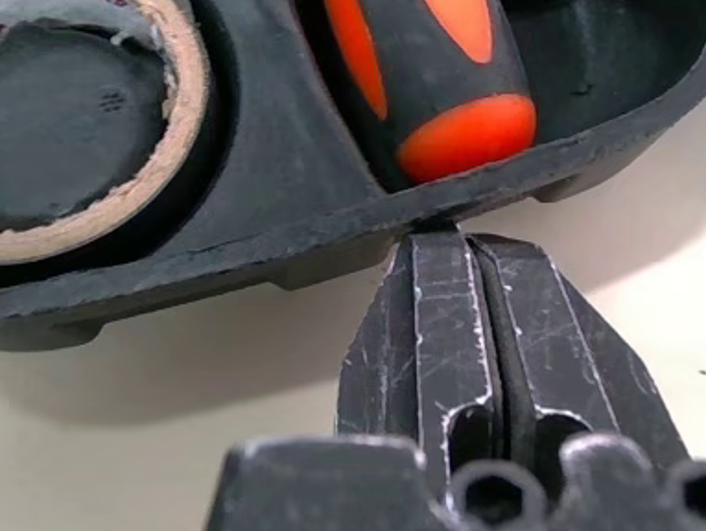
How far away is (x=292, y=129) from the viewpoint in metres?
0.106

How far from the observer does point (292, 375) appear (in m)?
0.115

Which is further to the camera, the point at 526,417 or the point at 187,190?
the point at 187,190

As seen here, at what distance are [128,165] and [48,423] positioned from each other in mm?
40

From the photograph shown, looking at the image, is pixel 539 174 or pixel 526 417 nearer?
pixel 526 417

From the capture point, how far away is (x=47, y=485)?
0.110 m

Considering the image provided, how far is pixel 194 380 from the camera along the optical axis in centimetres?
11.4

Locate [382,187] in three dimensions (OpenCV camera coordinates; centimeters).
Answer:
(0.5, -1.2, 11.3)

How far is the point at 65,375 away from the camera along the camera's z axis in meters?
0.114

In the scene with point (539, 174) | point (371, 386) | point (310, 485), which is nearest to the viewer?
point (310, 485)

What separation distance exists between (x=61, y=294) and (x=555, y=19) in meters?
0.099

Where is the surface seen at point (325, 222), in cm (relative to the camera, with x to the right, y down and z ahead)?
(-0.3, -0.6, 9.8)

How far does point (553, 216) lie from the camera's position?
0.125 meters

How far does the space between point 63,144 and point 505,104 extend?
2.60 inches

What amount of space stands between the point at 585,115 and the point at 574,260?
0.089 ft

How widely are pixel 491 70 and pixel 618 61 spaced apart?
0.035m

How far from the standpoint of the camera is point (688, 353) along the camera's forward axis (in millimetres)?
116

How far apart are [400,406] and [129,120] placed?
0.069 metres

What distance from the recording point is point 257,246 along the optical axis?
96 millimetres

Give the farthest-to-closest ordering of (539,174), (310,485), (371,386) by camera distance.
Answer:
(539,174)
(371,386)
(310,485)

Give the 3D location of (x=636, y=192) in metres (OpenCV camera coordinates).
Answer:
(0.050, -0.013, 0.125)

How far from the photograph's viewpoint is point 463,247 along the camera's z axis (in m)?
0.091
